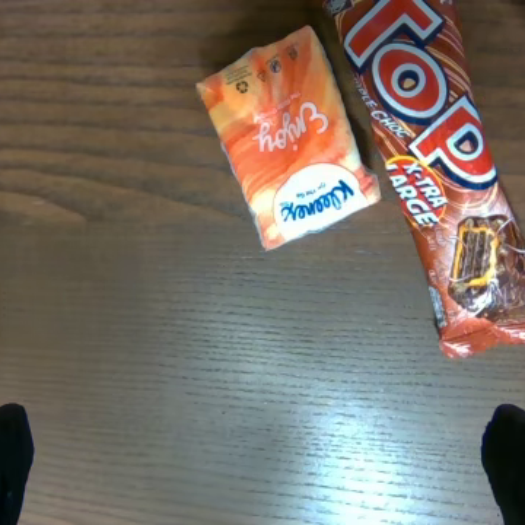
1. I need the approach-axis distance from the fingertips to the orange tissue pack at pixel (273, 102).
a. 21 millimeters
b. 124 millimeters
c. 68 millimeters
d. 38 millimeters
b
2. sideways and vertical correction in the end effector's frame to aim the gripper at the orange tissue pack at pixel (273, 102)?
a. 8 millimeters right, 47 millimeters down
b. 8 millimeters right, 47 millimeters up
b
